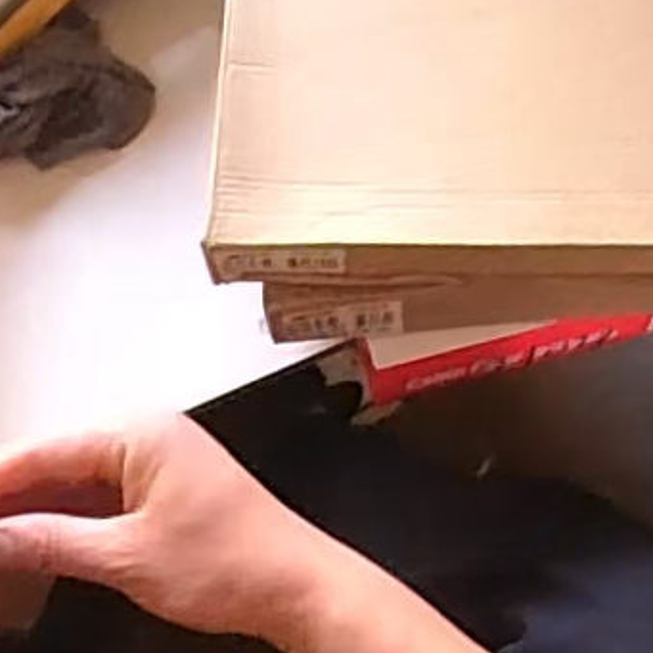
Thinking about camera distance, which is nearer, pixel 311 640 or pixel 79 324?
pixel 311 640

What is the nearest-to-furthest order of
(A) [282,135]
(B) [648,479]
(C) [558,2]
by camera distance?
(A) [282,135] → (C) [558,2] → (B) [648,479]

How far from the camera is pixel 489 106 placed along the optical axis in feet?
1.51

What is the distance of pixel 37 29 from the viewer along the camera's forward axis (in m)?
0.58

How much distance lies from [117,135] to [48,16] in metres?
0.07

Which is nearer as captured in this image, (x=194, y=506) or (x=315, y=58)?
(x=194, y=506)

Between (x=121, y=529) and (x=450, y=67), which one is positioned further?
(x=450, y=67)

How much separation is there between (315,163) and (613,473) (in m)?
0.66

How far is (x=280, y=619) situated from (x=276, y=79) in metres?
0.21

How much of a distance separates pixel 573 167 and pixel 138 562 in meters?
0.23

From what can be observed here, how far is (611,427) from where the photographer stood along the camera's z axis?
39.52 inches

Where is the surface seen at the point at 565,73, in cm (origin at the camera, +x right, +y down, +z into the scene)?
(10.3, -10.8, 47.4)

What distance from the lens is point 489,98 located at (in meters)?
0.46

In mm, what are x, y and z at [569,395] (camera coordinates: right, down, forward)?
(218, 61, 1004)

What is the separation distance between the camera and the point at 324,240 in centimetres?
43.3

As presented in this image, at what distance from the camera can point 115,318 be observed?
1.779 ft

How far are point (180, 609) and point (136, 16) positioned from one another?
359 mm

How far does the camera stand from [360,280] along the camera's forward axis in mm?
453

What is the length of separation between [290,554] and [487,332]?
0.463 ft

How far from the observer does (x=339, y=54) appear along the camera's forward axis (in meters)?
0.47

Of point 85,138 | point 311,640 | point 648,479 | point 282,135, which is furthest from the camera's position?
point 648,479

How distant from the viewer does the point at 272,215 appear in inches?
16.99

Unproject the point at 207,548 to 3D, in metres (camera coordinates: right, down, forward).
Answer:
(-0.041, 0.077, 0.398)
